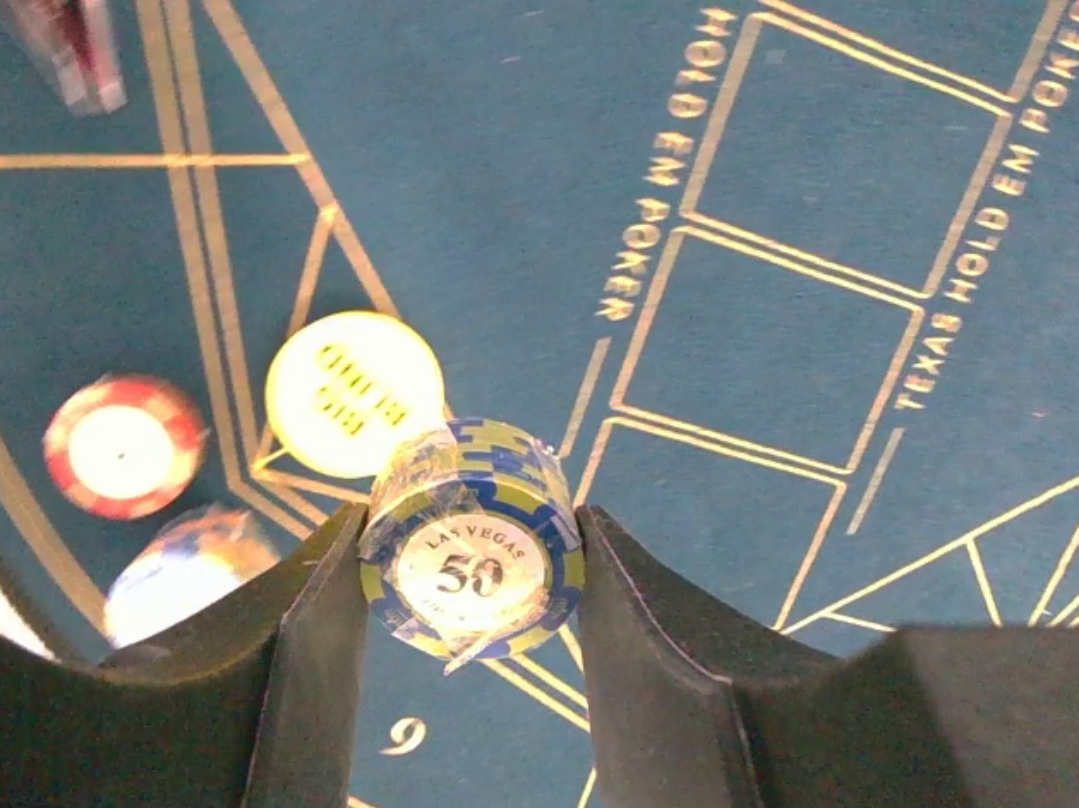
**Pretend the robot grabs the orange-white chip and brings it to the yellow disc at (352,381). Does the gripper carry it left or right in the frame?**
right

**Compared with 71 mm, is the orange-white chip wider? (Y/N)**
N

